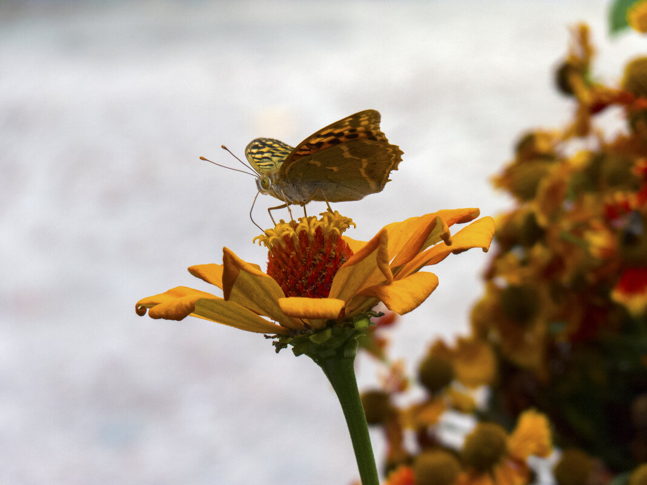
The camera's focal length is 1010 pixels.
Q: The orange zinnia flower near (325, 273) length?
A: around 0.095 m
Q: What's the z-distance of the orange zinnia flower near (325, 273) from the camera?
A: around 0.280 m
